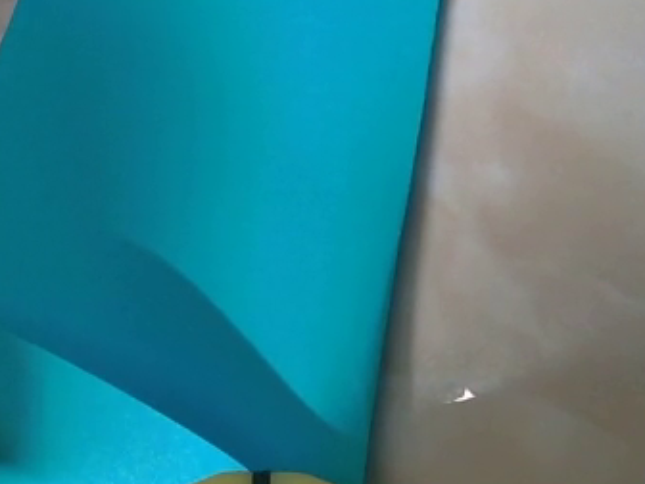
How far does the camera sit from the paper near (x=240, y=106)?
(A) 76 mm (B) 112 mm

B

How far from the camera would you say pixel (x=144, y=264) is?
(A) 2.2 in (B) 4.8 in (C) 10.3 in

B

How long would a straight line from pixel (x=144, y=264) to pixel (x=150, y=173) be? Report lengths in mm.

15 mm

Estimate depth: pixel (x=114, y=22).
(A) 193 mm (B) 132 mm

B

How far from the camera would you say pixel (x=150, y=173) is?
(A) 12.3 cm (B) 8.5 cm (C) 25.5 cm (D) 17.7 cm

A

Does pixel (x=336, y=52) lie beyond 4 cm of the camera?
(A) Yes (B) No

A

